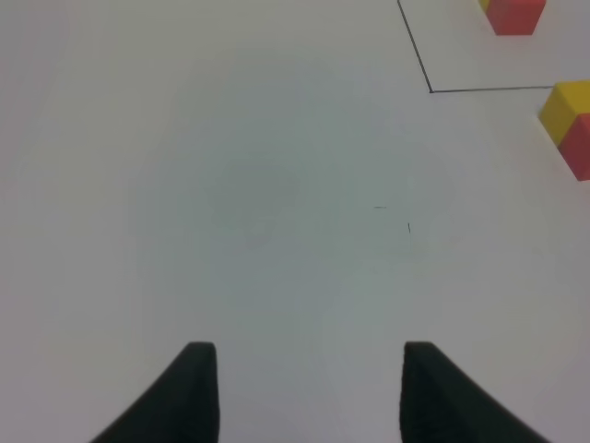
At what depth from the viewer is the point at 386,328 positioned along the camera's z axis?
30.9 cm

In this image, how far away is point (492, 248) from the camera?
0.347 metres

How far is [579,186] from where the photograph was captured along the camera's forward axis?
383 mm

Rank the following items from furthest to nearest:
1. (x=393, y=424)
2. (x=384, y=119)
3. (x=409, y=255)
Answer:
1. (x=384, y=119)
2. (x=409, y=255)
3. (x=393, y=424)

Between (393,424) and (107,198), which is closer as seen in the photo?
(393,424)

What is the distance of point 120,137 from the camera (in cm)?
40.8

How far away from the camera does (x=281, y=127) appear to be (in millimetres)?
418

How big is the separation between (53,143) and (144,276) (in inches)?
5.56

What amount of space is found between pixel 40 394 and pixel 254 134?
22.2 cm

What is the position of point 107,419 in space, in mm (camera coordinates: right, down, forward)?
(-90, 97, 274)

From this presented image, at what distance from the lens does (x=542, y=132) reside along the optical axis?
419 mm

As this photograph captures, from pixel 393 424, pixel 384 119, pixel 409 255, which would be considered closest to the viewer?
pixel 393 424

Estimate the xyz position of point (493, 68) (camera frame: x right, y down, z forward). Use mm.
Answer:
(166, -125, 471)

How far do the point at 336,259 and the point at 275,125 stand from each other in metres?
0.130

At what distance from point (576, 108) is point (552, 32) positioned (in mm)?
154

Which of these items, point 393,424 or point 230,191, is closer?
point 393,424

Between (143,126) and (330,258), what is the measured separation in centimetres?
18.0

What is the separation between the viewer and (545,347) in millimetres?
303

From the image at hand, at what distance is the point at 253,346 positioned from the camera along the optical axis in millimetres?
300

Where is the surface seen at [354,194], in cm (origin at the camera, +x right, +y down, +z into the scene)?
(4.1, -1.6, 37.5)

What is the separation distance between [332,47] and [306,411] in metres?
0.323

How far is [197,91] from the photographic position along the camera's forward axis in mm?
445

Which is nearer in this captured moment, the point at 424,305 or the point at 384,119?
the point at 424,305
